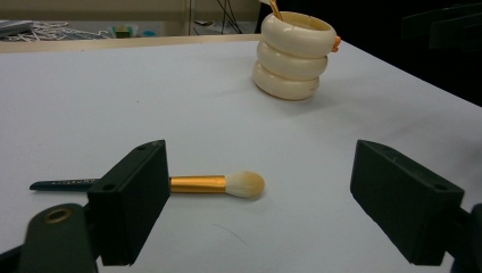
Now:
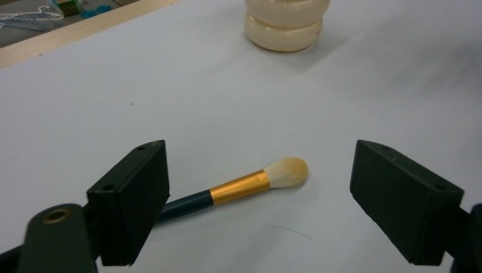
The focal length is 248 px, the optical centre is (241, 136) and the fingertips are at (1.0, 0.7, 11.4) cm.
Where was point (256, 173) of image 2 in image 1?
[216, 176]
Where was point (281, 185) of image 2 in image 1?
[235, 193]
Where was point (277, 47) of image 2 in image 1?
[275, 92]
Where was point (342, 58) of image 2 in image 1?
[329, 114]
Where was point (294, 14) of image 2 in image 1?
[295, 68]
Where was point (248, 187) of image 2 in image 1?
[205, 185]
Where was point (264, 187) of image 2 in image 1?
[219, 189]
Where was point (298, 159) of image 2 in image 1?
[257, 175]
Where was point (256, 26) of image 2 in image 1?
[261, 72]
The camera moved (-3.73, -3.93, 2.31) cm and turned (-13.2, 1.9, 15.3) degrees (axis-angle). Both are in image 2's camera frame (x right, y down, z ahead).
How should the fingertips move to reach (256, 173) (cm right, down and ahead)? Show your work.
In image 1: (216, 176)
Lens distortion: small
Corrected for the turn = (216, 176) rotated by (13.2, -1.9, -15.3) degrees = (212, 125)
Disparity in y = 125 − 173 = -48 px
Pixels from centre = 125 − 136 = -11 px
Depth = (focal length × move down − pixels from centre × move ahead) / disparity = (248 × (-3.93) − (-11) × 2.31) / (-48) = (-974.64 − (-25.41)) / (-48) = -949.23 / (-48) = 19.8 cm
Right of the camera = (x − centre x) × depth / focal length = (256 − 241) × 19.8 / 248 = 1.2 cm
Down from the camera = (y − centre y) × depth / focal length = (173 − 136) × 19.8 / 248 = 3.0 cm
From the fingertips = (right, down, depth) − fingertips = (1.2, 3.0, 19.8) − (1.0, 0.7, 11.4) = (0.2, 2.3, 8.4) cm
Would closing now pinch that exact spot? no
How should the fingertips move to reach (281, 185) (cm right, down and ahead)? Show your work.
In image 1: (235, 193)
Lens distortion: small
Corrected for the turn = (235, 193) rotated by (13.2, -1.9, -15.3) degrees = (234, 136)
Disparity in y = 136 − 185 = -49 px
Pixels from centre = 136 − 136 = 0 px
Depth = (focal length × move down − pixels from centre × move ahead) / disparity = (248 × (-3.93) − 0 × 2.31) / (-49) = (-974.64 − 0) / (-49) = -974.64 / (-49) = 19.9 cm
Right of the camera = (x − centre x) × depth / focal length = (281 − 241) × 19.9 / 248 = 3.2 cm
Down from the camera = (y − centre y) × depth / focal length = (185 − 136) × 19.9 / 248 = 3.9 cm
From the fingertips = (right, down, depth) − fingertips = (3.2, 3.9, 19.9) − (1.0, 0.7, 11.4) = (2.2, 3.2, 8.5) cm
Would closing now pinch that exact spot? no
